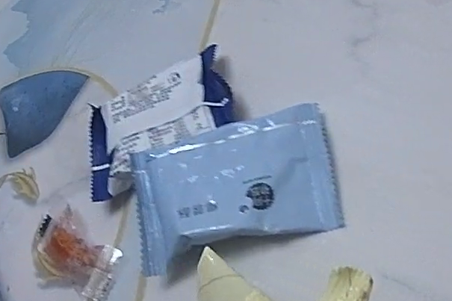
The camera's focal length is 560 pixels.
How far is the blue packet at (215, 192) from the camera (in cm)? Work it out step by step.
Real size ≈ 8.6 cm
Opposite edges: (138, 213), (332, 162)
Size in pixels = sqrt((332 - 138)^2 + (213 - 162)^2) = 201 px
Distance from the camera = focal length * real size / size in pixels = 560 * 8.6 / 201 = 24.0 cm
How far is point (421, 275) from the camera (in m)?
0.20
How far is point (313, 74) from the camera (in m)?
0.26
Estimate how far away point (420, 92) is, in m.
0.24
